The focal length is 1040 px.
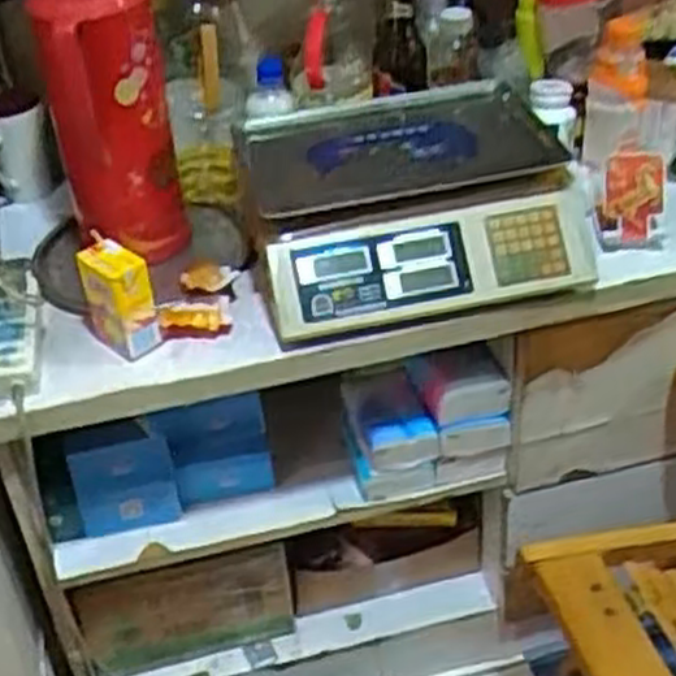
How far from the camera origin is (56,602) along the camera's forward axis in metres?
1.15

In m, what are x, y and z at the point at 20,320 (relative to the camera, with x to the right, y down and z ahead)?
(-0.323, -0.018, 1.046)

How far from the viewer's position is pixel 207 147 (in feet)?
4.07

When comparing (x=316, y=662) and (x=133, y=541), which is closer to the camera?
(x=133, y=541)

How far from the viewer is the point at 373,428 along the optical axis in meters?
1.16

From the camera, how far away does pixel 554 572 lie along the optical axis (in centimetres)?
113.9

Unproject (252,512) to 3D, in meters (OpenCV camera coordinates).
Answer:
(-0.099, 0.203, 1.199)

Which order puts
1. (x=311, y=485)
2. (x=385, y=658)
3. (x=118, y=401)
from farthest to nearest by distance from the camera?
(x=385, y=658), (x=311, y=485), (x=118, y=401)

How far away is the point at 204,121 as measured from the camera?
1208 millimetres

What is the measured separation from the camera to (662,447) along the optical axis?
49.27 inches

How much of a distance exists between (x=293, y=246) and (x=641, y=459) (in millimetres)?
522

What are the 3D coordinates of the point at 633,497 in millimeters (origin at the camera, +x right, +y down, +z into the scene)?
(367, 198, 1307)

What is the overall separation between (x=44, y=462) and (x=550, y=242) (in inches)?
22.89

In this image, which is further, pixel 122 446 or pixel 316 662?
pixel 316 662

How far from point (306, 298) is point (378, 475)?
26.2cm

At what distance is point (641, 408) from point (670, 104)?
342 mm

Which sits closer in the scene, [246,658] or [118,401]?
[118,401]

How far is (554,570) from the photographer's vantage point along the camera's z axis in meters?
1.14

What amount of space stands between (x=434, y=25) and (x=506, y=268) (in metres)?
0.40

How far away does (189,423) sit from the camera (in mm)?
1160

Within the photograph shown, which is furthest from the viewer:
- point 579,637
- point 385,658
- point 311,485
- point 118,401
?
point 385,658

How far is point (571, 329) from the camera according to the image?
111.4 centimetres

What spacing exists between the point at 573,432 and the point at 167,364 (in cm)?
47.8
